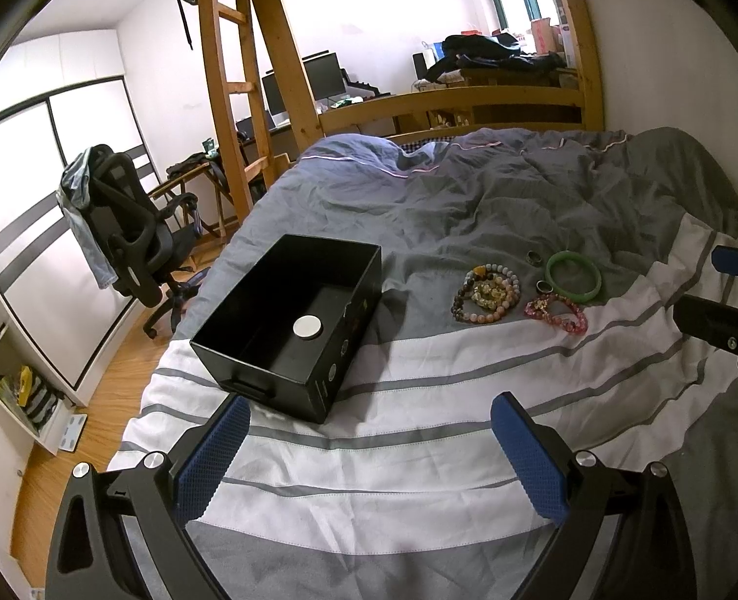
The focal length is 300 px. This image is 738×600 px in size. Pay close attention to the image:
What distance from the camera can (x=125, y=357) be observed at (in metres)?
1.37

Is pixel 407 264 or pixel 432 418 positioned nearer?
pixel 432 418

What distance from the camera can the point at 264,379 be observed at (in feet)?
0.67

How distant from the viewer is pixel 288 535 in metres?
0.14

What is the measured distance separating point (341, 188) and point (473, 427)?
48.6cm

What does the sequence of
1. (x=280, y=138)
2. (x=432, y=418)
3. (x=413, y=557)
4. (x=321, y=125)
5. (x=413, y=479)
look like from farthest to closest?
(x=280, y=138)
(x=321, y=125)
(x=432, y=418)
(x=413, y=479)
(x=413, y=557)

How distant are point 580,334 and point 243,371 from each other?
0.30 m

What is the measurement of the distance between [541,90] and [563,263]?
3.000ft

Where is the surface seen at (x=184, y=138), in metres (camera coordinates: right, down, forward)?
(-1.517, -1.351, 1.890)

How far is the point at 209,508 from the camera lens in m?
0.14

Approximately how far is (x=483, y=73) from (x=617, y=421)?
3.711 ft

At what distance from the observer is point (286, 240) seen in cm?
33.4

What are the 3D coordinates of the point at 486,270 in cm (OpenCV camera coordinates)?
(13.7, -3.5, 33.4)

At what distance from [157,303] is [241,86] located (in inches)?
43.64

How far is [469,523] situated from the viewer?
0.14 meters

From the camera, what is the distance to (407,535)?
145 millimetres

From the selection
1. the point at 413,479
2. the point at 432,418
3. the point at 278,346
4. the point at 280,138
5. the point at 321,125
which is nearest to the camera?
the point at 413,479

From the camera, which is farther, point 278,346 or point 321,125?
point 321,125

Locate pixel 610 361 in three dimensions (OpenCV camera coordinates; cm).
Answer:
(21.1, 5.1, 19.7)

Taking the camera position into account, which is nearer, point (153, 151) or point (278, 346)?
point (278, 346)

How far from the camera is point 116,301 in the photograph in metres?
1.58

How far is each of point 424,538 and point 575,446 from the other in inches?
4.99

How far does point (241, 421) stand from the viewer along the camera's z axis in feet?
0.33
